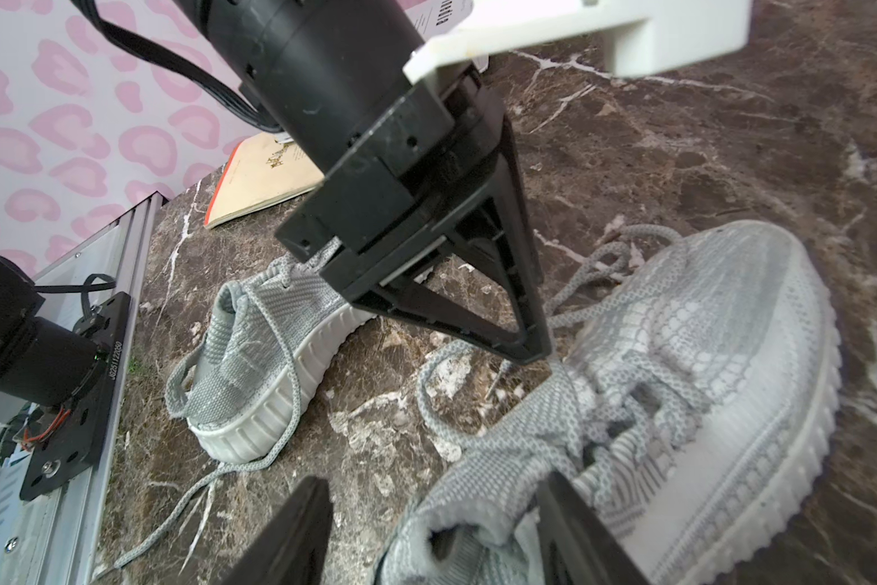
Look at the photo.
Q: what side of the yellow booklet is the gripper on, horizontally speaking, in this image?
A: right
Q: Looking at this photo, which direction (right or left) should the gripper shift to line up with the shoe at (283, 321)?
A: left
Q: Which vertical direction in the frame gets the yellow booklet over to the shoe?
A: down
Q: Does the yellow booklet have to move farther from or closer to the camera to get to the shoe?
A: closer
